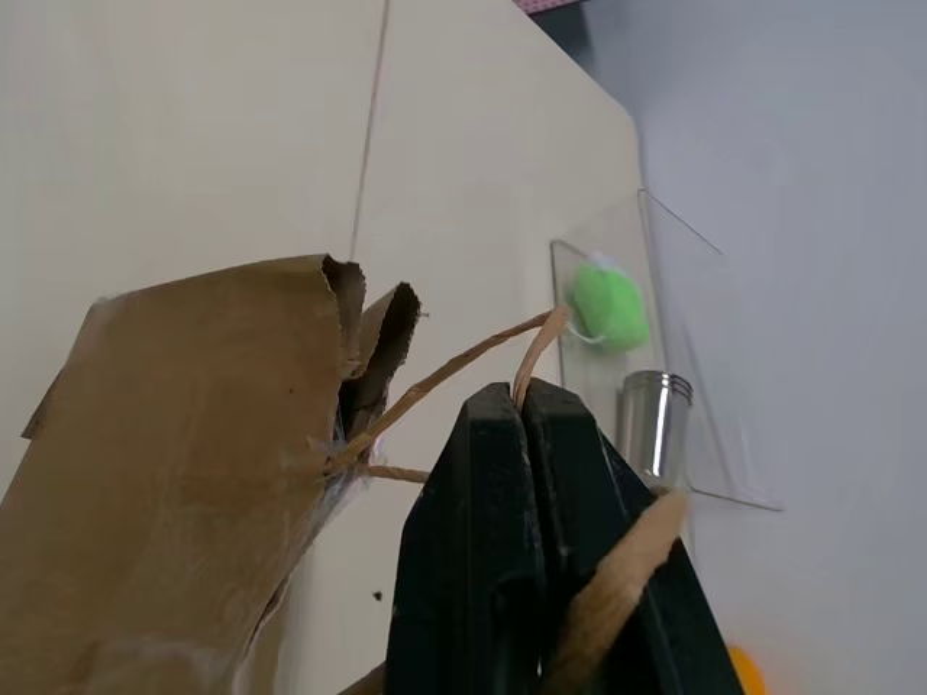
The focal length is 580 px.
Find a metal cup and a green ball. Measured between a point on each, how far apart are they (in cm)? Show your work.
Metal cup: at (655, 404), depth ≈ 47.1 cm
Green ball: at (606, 300), depth ≈ 47.5 cm
Difference in the image plane ≈ 9.5 cm
Depth difference = 47.5 - 47.1 = 0.4 cm
Distance = √(difference in the image plane² + depth difference²) = √(9.5² + 0.4²) = 9.5 cm
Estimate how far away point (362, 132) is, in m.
0.39
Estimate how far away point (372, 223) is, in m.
0.37
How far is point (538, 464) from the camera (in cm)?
7.0
